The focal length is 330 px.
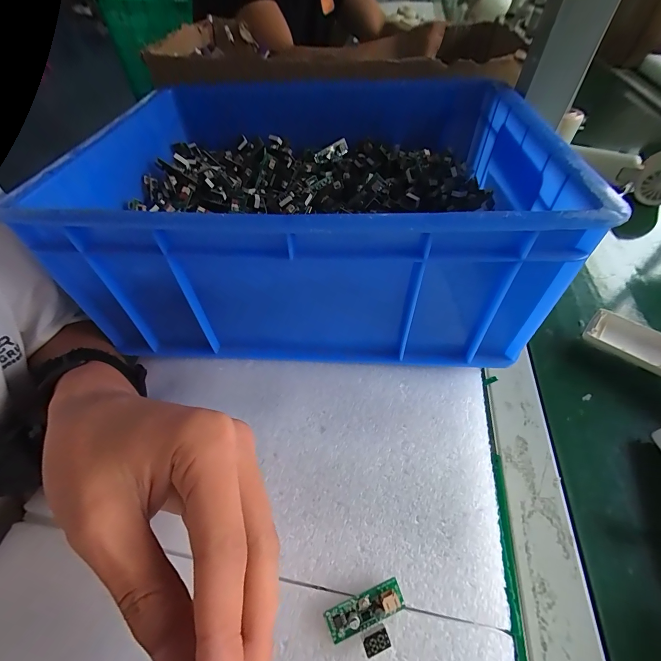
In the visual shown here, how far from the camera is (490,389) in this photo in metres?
0.276

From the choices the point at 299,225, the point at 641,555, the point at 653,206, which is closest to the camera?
the point at 299,225

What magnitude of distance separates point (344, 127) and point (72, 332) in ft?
1.078

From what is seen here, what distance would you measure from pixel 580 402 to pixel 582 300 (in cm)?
13.8

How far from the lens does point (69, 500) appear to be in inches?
4.71

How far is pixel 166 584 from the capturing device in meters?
0.111

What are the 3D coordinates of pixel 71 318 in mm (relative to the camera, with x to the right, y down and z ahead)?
(-221, -10, 280)

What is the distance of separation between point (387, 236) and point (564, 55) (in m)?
0.222

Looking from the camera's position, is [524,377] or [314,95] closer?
[524,377]

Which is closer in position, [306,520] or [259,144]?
[306,520]

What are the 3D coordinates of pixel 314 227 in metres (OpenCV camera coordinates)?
(-0.008, -0.052, 0.172)

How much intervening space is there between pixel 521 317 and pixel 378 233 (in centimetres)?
12.0

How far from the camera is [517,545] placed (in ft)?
0.668

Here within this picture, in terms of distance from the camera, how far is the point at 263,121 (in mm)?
355

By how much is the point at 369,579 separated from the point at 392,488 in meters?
0.048

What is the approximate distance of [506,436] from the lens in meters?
0.250

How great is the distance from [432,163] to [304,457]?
267 millimetres

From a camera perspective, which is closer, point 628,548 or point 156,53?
point 628,548

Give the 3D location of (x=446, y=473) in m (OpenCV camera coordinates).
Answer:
(0.072, 0.089, 0.201)

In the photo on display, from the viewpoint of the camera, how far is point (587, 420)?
0.266m

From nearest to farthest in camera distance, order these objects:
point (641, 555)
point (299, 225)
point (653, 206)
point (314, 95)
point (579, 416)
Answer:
1. point (299, 225)
2. point (641, 555)
3. point (579, 416)
4. point (314, 95)
5. point (653, 206)

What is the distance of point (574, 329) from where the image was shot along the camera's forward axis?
1.095 feet

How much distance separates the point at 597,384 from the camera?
0.958 ft
